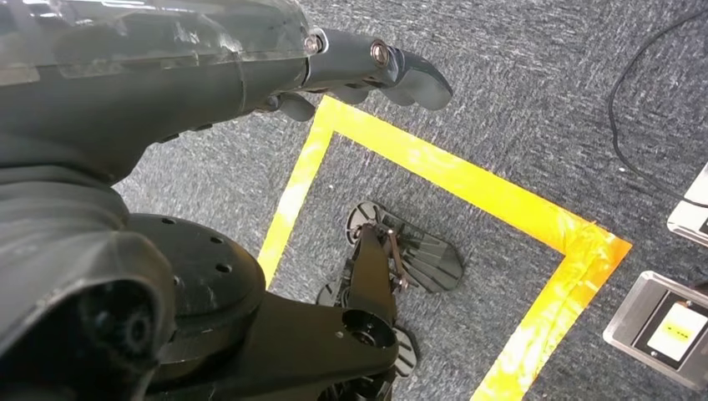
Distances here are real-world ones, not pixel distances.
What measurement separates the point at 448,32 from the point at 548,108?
0.162m

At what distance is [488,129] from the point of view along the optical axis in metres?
0.461

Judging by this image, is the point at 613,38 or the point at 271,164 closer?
the point at 613,38

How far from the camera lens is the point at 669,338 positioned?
1.268 feet

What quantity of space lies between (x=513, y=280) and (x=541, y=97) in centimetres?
22.6

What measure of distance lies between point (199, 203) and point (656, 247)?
69.8 centimetres

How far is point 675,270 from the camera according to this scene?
1.250 feet

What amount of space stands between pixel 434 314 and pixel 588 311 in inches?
7.31

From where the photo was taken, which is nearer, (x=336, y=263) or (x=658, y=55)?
(x=658, y=55)

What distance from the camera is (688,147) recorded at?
1.203 feet

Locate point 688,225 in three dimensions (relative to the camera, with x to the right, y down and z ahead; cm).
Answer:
(34.8, 2.5, 37.2)

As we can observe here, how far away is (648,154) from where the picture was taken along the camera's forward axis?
1.253 feet

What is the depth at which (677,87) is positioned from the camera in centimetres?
36.7

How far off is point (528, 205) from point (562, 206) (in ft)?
0.117

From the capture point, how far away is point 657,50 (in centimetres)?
37.3

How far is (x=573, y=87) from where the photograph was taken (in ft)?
1.350

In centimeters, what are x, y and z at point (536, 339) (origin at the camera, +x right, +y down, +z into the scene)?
(22.5, 17.0, 44.4)

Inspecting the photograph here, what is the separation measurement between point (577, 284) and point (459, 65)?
1.006ft

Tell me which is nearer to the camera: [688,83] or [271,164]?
[688,83]

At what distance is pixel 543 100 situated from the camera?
42.8 cm

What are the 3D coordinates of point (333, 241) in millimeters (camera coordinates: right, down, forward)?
(-34, 63, 589)
